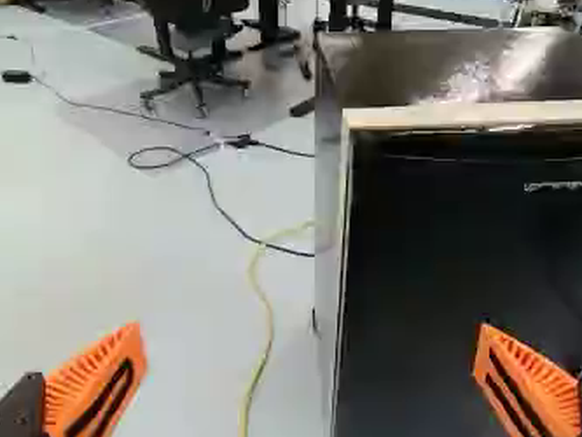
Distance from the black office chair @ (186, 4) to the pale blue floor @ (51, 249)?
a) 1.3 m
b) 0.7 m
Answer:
a
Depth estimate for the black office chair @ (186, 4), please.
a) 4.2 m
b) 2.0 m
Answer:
b
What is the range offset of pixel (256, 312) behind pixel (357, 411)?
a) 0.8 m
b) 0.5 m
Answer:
b
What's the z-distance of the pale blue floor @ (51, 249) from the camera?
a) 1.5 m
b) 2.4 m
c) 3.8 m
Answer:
a
